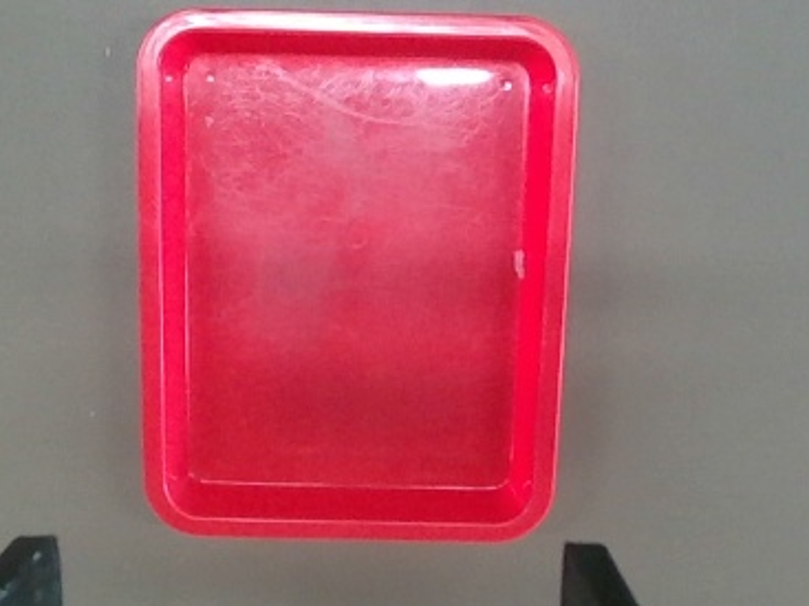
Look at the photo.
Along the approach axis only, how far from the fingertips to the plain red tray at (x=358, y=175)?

39.6cm

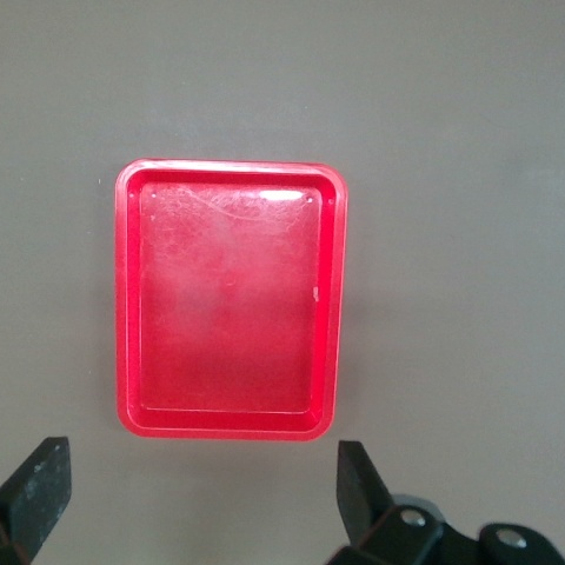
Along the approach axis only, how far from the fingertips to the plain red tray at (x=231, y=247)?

40.3cm

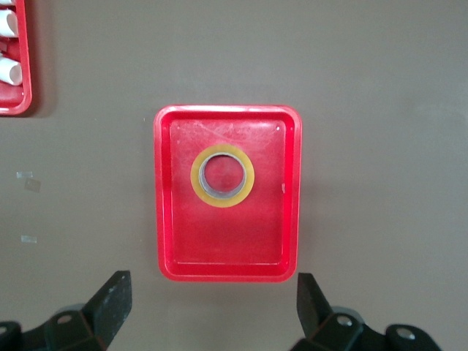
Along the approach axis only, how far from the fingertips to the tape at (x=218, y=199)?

34.0cm

